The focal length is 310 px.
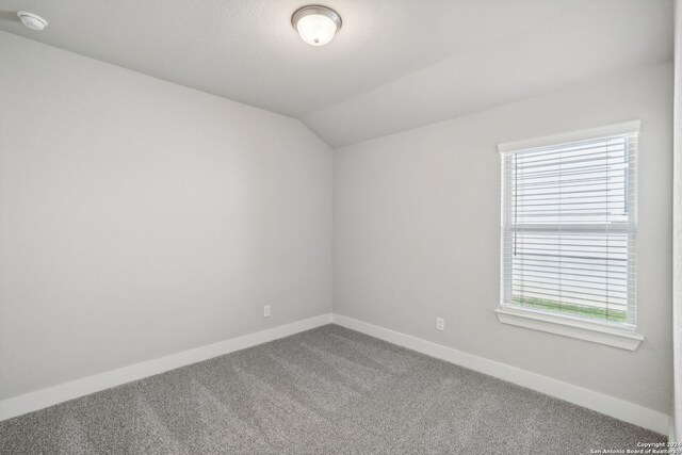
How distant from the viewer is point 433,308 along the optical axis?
311cm

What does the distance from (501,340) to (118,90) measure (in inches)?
148

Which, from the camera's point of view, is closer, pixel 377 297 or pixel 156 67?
pixel 156 67

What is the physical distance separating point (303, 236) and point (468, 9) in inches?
107

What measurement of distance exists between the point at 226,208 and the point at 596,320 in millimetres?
3220

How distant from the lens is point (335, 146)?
4.04 m

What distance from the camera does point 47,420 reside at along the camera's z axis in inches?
80.7

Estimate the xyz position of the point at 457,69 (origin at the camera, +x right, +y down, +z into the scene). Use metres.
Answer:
(0.90, -1.21, 2.41)

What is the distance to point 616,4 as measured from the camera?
171 centimetres

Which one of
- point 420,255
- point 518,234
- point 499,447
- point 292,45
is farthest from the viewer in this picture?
point 420,255

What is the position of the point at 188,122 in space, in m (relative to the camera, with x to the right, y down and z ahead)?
(-1.41, -0.97, 2.88)

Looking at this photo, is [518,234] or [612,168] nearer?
[612,168]

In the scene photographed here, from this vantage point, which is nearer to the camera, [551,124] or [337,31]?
[337,31]

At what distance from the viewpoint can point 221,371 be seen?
2.75 meters

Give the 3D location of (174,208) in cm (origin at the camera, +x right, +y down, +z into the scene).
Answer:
(-150, -17, 281)

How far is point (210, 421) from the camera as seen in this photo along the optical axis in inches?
81.1

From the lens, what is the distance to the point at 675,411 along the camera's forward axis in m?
1.73

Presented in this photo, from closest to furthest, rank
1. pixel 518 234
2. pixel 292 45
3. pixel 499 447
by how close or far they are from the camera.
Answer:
1. pixel 499 447
2. pixel 292 45
3. pixel 518 234

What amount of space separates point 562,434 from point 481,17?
8.52 ft

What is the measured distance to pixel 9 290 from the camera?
208 centimetres

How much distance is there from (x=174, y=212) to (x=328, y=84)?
1798 mm

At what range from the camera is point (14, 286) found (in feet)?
6.89

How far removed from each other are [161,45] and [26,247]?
5.51 ft
